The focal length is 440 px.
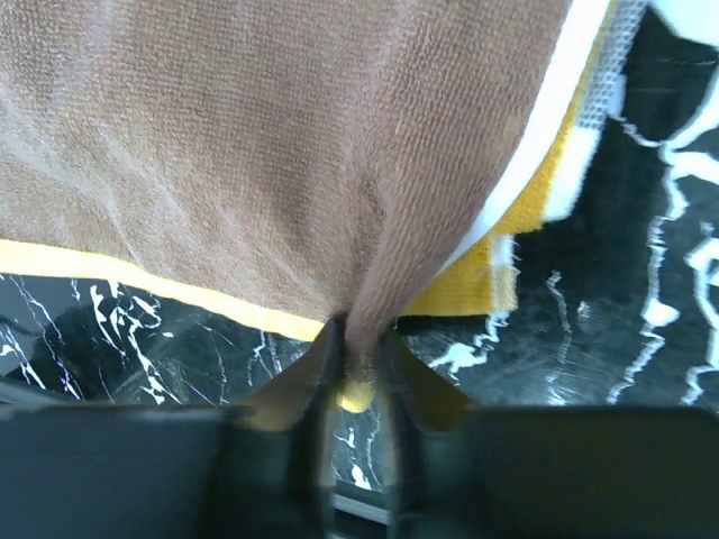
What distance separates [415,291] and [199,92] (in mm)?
80

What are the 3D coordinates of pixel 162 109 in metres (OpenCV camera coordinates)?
(-0.057, -0.046, 0.123)

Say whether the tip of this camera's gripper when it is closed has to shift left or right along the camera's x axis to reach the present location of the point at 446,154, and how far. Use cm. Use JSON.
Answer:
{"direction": "right", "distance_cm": 2.1}

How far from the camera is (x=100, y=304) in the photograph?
0.215 meters

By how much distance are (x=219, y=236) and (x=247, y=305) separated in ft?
0.096

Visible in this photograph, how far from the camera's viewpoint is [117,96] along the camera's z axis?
12.4 centimetres

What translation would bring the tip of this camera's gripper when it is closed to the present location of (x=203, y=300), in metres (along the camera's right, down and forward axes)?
(-0.059, -0.010, 0.016)

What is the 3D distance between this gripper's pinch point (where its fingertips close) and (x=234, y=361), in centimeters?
7.2

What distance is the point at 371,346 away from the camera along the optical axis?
131 mm

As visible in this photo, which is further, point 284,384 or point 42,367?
point 42,367

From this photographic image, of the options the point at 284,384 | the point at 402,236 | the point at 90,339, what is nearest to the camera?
the point at 284,384

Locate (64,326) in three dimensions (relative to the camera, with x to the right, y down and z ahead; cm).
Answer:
(-16.4, 2.8, 23.8)

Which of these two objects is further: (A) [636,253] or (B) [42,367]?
(B) [42,367]

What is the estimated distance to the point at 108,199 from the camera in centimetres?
15.3

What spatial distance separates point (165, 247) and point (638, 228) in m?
0.145

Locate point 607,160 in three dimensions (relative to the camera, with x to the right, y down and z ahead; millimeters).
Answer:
(58, -27, 104)

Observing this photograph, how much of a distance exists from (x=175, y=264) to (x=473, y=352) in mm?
108

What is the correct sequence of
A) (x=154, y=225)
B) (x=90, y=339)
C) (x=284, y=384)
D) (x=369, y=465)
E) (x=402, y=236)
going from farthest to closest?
(x=90, y=339) → (x=369, y=465) → (x=154, y=225) → (x=402, y=236) → (x=284, y=384)

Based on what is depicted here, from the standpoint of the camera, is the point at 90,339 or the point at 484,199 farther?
the point at 90,339

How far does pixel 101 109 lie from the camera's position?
0.417 ft

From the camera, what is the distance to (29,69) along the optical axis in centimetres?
12.9

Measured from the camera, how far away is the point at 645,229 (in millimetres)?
107

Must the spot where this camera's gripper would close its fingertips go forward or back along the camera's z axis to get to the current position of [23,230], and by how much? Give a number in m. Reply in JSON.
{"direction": "forward", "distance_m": 0.028}

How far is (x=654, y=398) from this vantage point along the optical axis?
12.4 centimetres

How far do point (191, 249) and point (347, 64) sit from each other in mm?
82

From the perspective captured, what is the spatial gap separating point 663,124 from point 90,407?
117 mm

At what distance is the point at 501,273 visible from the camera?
125 mm
